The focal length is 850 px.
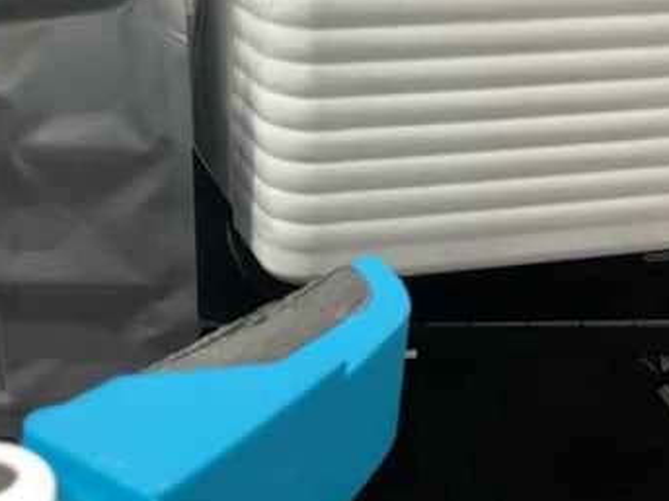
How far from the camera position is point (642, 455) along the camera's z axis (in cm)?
45.0

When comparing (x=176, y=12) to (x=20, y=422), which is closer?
(x=176, y=12)

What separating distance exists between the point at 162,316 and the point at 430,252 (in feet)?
0.228

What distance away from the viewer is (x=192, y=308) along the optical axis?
217 millimetres

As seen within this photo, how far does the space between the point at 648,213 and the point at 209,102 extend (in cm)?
12.4

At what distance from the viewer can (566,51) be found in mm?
195

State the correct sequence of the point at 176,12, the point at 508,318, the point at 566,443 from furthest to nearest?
the point at 566,443, the point at 508,318, the point at 176,12

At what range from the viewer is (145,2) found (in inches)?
7.06

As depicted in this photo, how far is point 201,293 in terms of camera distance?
0.233 meters

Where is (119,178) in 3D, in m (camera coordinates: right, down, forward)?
(-0.051, -0.017, 0.198)

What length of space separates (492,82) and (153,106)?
0.254ft

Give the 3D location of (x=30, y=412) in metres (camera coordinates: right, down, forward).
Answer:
(-0.081, 0.043, 0.226)

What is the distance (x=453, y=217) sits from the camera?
20.7 centimetres

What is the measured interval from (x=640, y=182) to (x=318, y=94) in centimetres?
8.5

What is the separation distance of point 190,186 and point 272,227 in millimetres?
22

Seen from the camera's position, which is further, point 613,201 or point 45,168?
point 613,201

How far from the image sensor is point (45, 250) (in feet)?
0.670

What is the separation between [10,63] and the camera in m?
0.179

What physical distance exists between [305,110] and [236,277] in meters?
0.070

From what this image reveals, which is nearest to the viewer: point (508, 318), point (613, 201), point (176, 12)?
point (176, 12)

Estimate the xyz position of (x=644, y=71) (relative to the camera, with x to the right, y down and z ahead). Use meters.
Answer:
(0.071, -0.042, 0.202)

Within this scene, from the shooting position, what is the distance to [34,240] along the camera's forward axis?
202mm

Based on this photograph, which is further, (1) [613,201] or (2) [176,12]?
(1) [613,201]
